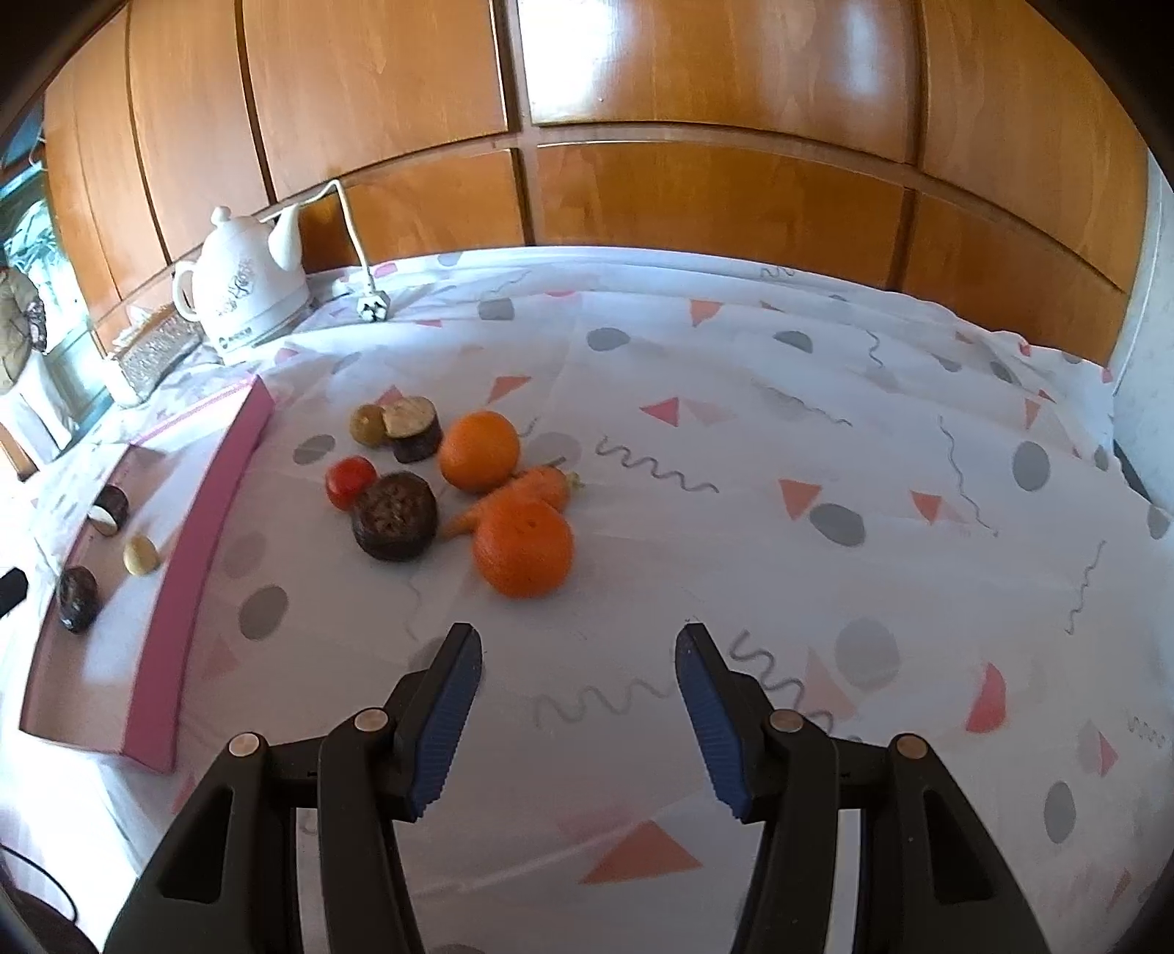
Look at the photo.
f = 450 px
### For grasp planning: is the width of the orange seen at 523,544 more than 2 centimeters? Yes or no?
Yes.

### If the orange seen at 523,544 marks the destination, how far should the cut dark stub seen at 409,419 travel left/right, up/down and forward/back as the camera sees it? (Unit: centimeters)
7 centimeters to the right, 6 centimeters down, 7 centimeters back.

